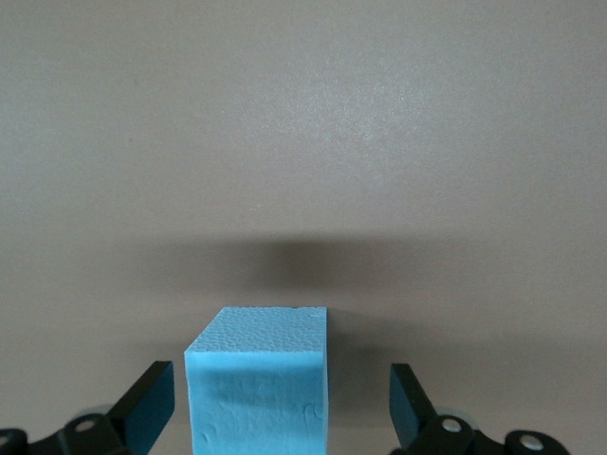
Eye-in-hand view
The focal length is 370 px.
| sideways and up-down gripper shift to the blue block at column 256, row 367 (inches; count right and up as positive) | -0.3, 0.5 |
| estimated depth of the blue block at column 256, row 367 (inches) | 5.6 |
